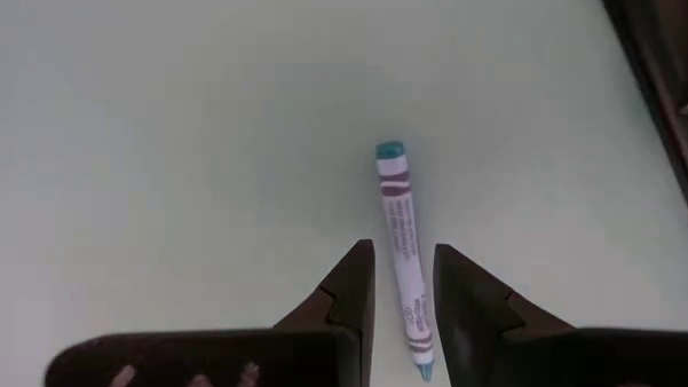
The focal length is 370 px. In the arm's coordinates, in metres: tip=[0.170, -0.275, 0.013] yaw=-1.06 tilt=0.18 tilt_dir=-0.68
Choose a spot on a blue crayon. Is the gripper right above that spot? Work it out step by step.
Blue crayon: at (395, 196)
Spot straight below the gripper: (394, 240)
Error right in the picture ≈ -0.001 m
Error up in the picture ≈ 0.015 m
Picture right, in the arm's axes = (cos(yaw), sin(yaw)) = (cos(-1.06), sin(-1.06)) = (0.489, -0.872)
Picture up, in the arm's axes = (-sin(yaw), cos(yaw)) = (0.872, 0.489)
Move = error right × picture right + error up × picture up = -0.001 × (0.489, -0.872) + 0.015 × (0.872, 0.489) = (0.013, 0.008) m
Goal = tip + move = (0.170, -0.275) + (0.013, 0.008) = (0.183, -0.267) m
Distance to move = √(0.013² + 0.008²) = 0.015 m
Lined up (within 0.02 m)? 0.015 < 0.02, so yes
